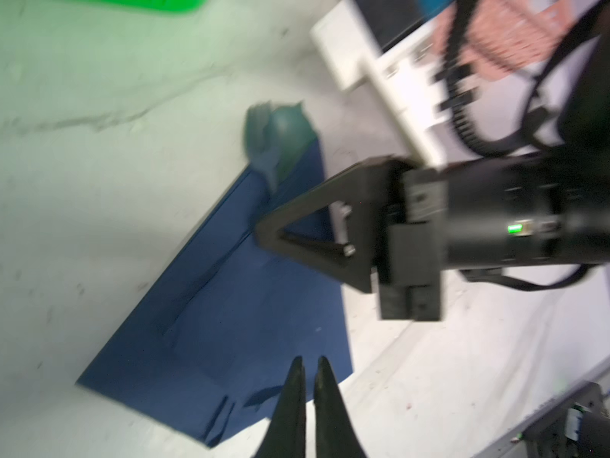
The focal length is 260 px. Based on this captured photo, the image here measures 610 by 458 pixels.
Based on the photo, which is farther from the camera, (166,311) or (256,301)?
(256,301)

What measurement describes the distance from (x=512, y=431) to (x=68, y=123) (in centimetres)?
45.7

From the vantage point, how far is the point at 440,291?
0.350 ft

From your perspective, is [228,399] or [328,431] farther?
[228,399]

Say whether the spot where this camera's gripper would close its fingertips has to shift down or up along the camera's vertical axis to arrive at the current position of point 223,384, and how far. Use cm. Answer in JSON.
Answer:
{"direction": "down", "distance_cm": 3.8}

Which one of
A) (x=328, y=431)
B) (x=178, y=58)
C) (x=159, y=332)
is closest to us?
(x=328, y=431)

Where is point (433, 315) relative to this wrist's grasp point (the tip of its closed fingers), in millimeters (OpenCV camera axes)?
(54, -14, 16)

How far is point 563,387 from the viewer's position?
1.086ft

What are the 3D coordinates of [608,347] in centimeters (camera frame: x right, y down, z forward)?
(49.8, 18.1, 40.5)

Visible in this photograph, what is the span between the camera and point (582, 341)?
37.1 cm

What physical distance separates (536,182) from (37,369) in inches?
9.76

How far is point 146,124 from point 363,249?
147mm

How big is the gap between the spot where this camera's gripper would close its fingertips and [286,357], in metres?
0.090

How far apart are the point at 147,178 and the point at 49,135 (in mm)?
48

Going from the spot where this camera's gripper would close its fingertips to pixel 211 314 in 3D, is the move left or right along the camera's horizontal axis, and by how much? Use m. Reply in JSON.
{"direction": "left", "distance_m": 0.060}

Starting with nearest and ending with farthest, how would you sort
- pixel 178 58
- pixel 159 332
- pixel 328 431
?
pixel 328 431, pixel 159 332, pixel 178 58

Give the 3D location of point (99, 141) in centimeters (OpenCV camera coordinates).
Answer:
(-11.5, -4.6, 14.8)

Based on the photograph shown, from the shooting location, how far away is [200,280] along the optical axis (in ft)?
0.527

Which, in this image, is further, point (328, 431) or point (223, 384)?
point (223, 384)

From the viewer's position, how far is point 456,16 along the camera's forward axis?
11.3 centimetres

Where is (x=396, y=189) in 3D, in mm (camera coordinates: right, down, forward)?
(46, -19, 127)

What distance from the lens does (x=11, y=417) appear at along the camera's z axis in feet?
0.400

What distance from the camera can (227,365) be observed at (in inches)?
6.35

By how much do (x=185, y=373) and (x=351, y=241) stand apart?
0.119 m

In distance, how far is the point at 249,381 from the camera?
0.543ft

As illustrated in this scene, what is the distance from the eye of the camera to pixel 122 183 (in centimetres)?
15.0

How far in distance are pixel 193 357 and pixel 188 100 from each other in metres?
0.151
